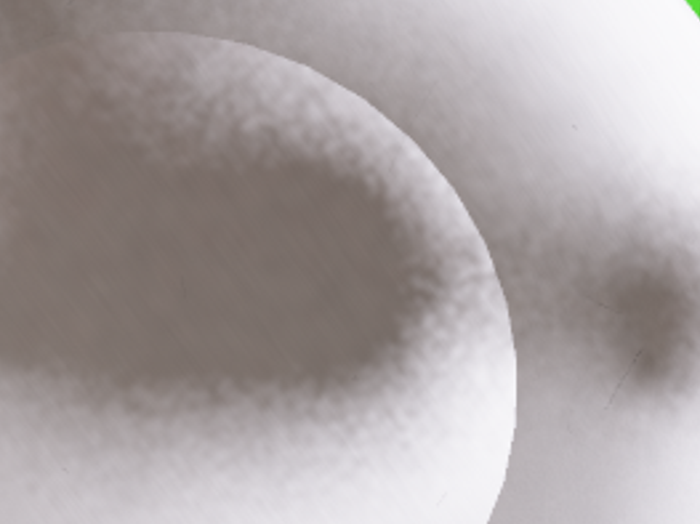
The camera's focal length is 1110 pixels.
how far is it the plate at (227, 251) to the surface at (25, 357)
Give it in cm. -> 4.4
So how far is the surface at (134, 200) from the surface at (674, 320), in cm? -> 10.0
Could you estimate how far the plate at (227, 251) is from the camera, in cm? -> 20.7
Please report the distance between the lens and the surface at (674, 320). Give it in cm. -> 19.6
